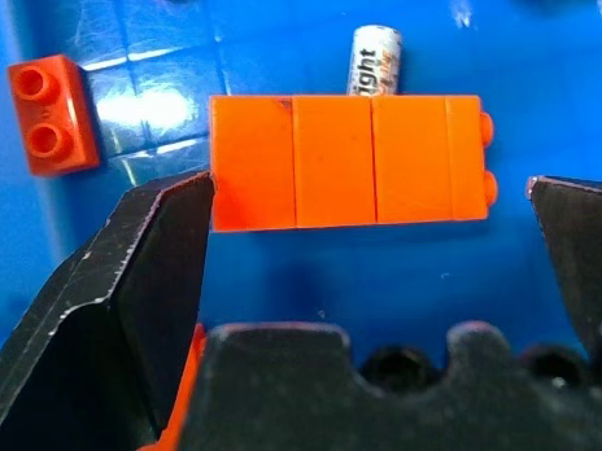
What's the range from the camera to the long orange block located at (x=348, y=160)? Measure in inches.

4.5 inches.

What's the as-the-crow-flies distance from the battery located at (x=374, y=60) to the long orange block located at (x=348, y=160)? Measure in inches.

1.3 inches.

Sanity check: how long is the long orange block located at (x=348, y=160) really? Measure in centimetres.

3.0 centimetres.

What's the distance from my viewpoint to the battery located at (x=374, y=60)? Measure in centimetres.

13.1 centimetres.

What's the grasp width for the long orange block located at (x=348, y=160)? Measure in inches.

0.7 inches.

